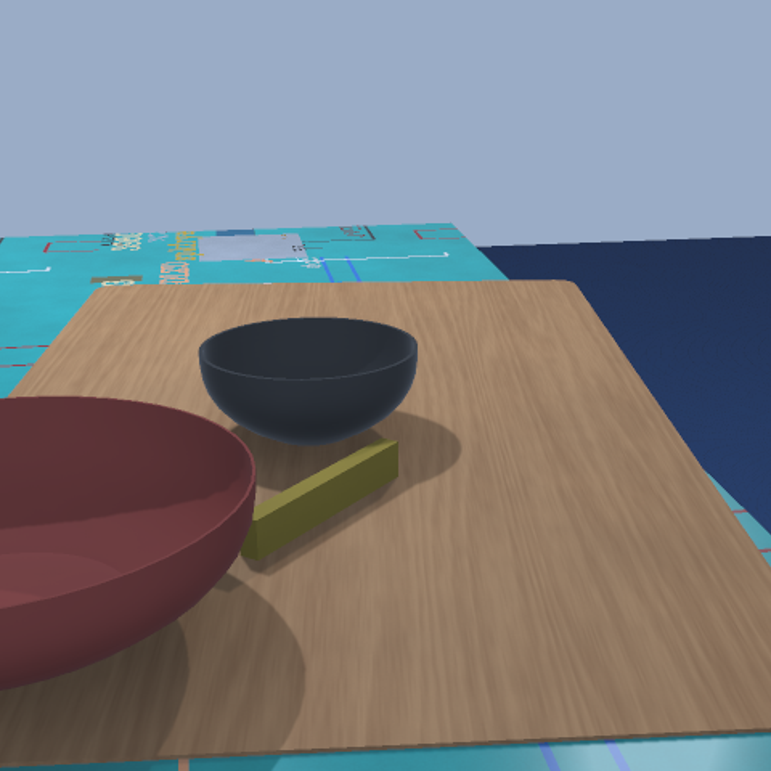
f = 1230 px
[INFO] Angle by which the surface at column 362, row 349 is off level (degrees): 74 degrees
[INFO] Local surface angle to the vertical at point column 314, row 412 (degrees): 19 degrees
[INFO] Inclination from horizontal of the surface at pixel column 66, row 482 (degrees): 41 degrees
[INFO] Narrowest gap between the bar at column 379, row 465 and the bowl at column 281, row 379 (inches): 0.6 inches
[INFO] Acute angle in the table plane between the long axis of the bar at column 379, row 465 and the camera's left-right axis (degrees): 56 degrees
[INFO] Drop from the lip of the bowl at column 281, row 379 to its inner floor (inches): 1.5 inches
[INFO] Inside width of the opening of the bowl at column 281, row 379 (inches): 3.6 inches
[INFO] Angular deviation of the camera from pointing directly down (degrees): 71 degrees
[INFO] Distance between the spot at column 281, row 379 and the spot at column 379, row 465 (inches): 2.1 inches
